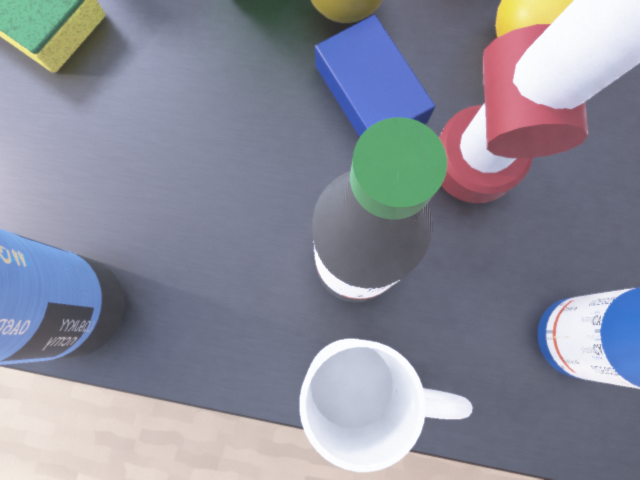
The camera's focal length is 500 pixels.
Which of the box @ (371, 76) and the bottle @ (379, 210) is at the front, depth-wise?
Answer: the bottle
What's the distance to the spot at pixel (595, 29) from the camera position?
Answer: roughly 8.2 inches
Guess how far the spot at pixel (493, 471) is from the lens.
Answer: roughly 37.9 inches
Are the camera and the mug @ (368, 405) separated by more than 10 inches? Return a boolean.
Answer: true
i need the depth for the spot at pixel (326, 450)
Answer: roughly 10.3 inches
